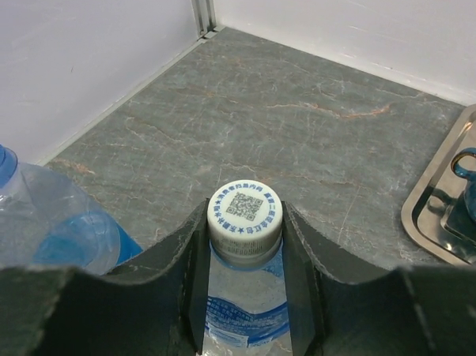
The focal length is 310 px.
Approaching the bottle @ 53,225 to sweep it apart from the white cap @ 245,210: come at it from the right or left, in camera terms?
right
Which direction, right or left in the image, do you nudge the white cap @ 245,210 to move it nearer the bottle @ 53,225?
left
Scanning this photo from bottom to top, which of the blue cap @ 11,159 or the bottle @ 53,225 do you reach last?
the blue cap
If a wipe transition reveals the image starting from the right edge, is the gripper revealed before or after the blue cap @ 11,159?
before
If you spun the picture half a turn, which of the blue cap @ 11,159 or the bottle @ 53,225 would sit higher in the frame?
the bottle
